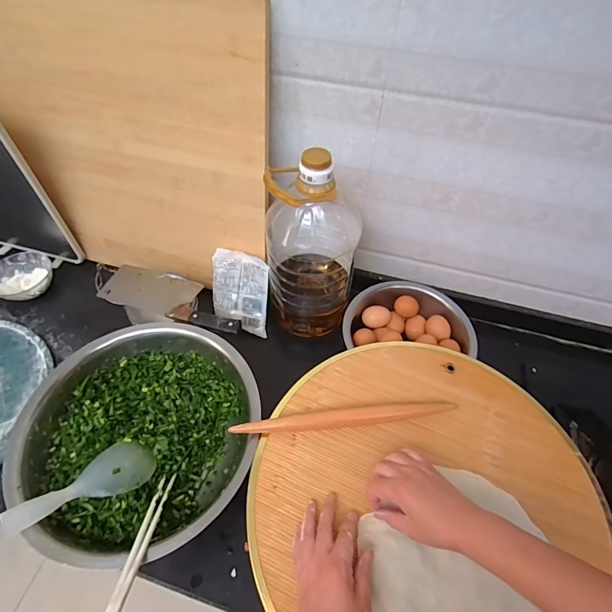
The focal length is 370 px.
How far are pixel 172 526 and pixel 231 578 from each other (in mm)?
110

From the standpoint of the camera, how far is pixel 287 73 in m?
0.538

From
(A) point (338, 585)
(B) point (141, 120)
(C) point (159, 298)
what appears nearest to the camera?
(A) point (338, 585)

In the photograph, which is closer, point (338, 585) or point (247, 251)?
point (338, 585)

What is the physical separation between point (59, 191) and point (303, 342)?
0.576m

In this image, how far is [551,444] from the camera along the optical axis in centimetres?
52.8

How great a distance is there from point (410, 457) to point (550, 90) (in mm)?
493

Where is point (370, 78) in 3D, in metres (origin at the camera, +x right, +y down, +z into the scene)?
(0.089, -0.315, 0.515)

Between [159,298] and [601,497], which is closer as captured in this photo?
[601,497]

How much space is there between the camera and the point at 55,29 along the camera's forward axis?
56.3cm

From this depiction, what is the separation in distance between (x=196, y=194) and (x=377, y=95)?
1.123 ft

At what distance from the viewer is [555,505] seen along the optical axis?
1.574 feet

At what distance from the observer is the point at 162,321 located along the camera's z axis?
680mm

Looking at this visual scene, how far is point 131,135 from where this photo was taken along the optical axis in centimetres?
62.7

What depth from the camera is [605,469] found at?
1.925ft

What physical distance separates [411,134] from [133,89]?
43.5 centimetres

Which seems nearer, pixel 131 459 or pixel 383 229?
pixel 131 459

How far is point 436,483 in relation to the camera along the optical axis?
1.374 ft

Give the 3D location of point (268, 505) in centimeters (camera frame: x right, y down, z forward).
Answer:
(-4.8, 25.5, 47.6)

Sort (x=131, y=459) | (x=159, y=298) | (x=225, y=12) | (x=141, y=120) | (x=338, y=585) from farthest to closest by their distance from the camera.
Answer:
(x=159, y=298) → (x=141, y=120) → (x=131, y=459) → (x=225, y=12) → (x=338, y=585)

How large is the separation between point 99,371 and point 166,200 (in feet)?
1.081

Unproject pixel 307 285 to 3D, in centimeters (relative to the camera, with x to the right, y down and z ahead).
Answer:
(0.2, -3.6, 65.4)

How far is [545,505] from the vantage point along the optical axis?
480 mm
